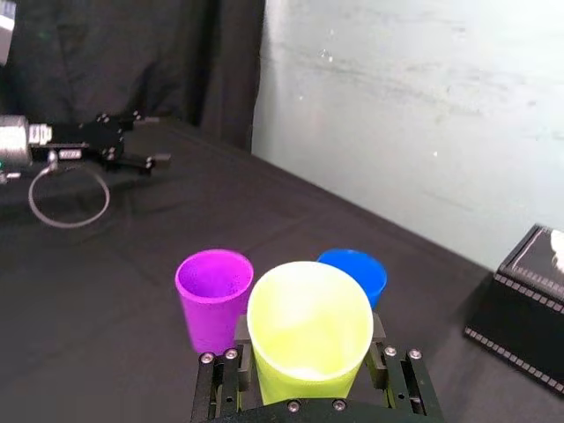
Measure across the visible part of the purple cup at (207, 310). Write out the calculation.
Actual size: about 9.5 cm
Edge pixels: (199, 353), (219, 250)
Size in the image = sqrt((219 - 199)^2 + (353 - 250)^2) = 105 px
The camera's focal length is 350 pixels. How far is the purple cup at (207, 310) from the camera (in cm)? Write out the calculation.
Distance = focal length * actual size / size in the image = 350 * 9.5 / 105 = 31.7 cm
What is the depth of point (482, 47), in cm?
60.6
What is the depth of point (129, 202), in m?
0.531
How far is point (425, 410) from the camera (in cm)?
13.1
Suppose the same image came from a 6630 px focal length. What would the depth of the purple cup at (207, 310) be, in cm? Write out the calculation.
Distance = focal length * actual size / size in the image = 6630 * 9.5 / 105 = 599.9 cm
